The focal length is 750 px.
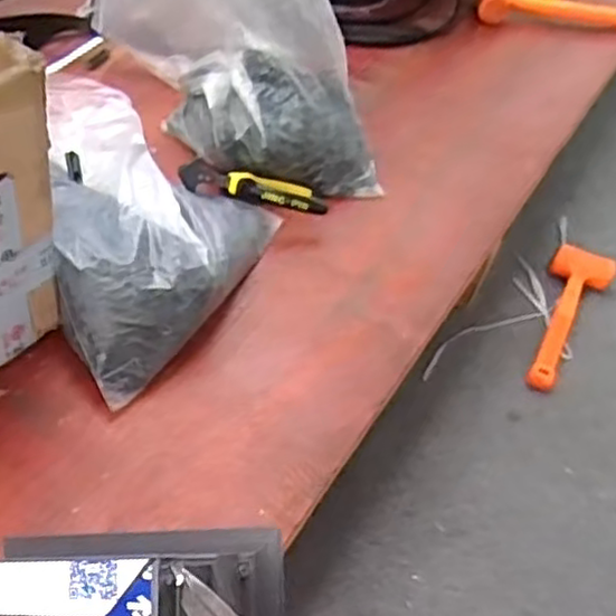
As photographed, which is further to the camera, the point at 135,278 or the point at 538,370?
the point at 538,370

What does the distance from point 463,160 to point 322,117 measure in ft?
0.790

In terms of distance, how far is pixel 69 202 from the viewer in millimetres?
784

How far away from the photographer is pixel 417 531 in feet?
2.799

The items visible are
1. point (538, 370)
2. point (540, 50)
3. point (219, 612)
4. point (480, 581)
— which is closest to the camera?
point (219, 612)

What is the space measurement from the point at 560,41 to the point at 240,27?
0.672m

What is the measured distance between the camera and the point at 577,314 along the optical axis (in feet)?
3.786

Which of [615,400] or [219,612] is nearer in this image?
[219,612]

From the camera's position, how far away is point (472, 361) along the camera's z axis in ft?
3.448

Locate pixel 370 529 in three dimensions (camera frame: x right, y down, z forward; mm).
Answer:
(70, 247, 837)

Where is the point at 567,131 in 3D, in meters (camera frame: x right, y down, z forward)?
(0.341, -0.226, 1.201)

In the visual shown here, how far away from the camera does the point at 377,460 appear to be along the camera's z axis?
900 millimetres

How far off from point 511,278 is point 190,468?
68.6 centimetres

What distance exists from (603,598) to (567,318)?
0.422 metres

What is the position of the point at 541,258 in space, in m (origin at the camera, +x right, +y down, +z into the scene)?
(0.327, -0.058, 1.225)

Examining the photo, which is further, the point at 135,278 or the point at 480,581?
the point at 480,581

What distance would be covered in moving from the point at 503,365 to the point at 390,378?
327 mm

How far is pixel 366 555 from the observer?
2.666 ft

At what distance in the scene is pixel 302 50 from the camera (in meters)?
0.975

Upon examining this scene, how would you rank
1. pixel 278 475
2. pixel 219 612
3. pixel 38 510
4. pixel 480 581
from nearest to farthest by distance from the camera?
pixel 219 612
pixel 38 510
pixel 278 475
pixel 480 581

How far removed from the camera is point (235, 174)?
0.905 m

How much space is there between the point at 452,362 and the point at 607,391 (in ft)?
0.690

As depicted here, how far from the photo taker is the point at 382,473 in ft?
2.927
